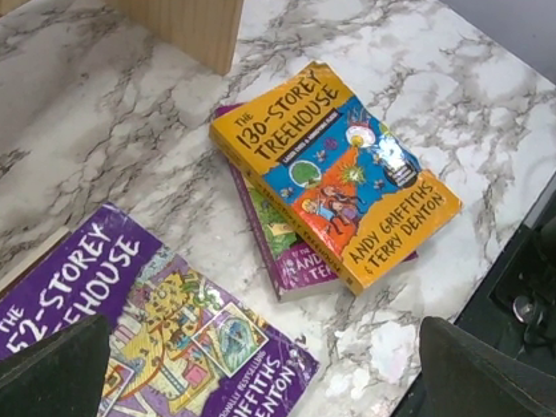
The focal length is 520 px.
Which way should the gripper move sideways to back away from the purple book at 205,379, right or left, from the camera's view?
right
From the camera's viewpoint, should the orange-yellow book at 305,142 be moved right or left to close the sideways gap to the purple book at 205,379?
left
